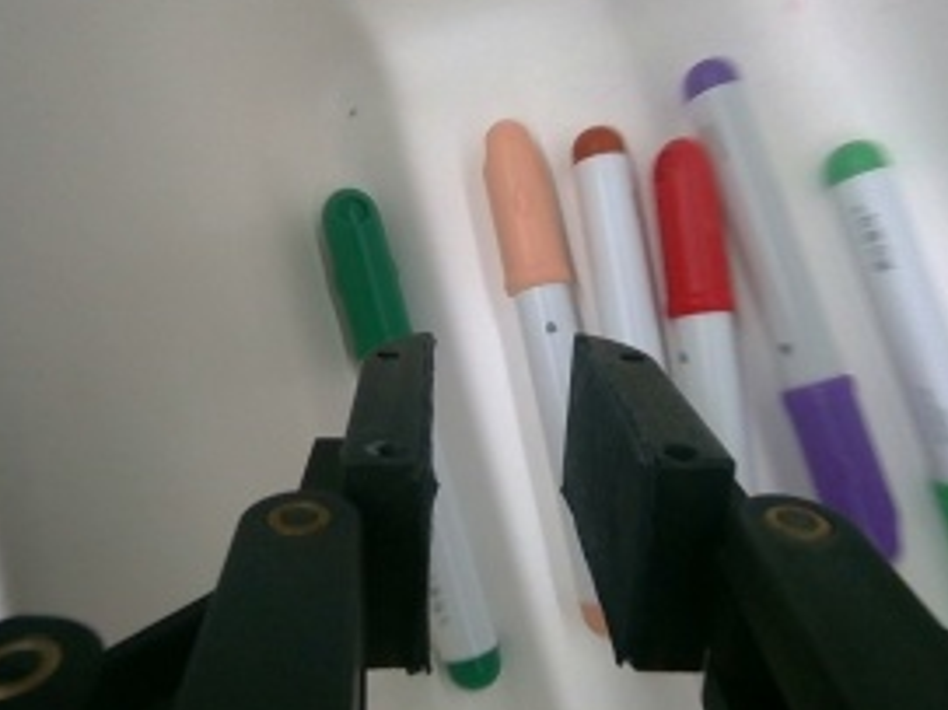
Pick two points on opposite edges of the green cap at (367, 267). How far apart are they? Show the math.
Real span ≈ 1.6 cm
Edge pixels: (335, 277), (393, 261)
Span in pixels = sqrt((393 - 335)^2 + (277 - 261)^2) = 60 px
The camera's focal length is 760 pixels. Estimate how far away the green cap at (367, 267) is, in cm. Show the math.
Distance from the camera = focal length * real span / span in pixels = 760 * 1.6 / 60 = 20.3 cm
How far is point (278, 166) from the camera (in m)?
0.191
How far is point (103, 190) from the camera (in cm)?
10.7
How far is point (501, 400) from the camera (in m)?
0.205
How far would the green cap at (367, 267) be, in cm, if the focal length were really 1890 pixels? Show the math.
Distance from the camera = focal length * real span / span in pixels = 1890 * 1.6 / 60 = 50.4 cm
